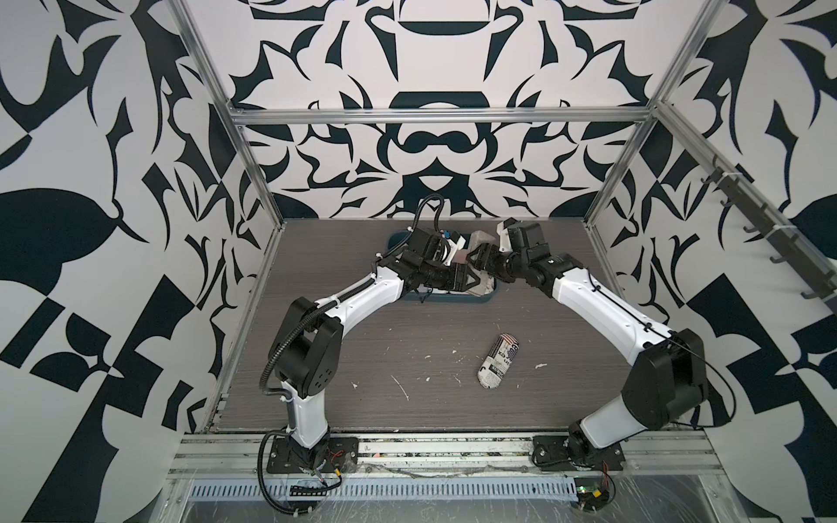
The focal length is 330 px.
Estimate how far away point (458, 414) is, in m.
0.819
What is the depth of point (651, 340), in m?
0.462
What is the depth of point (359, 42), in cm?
81.5
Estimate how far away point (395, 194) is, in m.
1.192
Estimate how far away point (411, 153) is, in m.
1.066
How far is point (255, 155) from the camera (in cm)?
105.4
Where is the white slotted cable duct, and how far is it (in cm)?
(418, 489), 71.8 cm
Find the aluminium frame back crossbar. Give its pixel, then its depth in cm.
(236, 115), 92.9 cm
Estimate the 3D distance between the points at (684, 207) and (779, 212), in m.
0.226
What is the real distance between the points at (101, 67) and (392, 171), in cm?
71.4
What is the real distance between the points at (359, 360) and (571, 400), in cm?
56.2
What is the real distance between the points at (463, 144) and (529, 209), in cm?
39.0
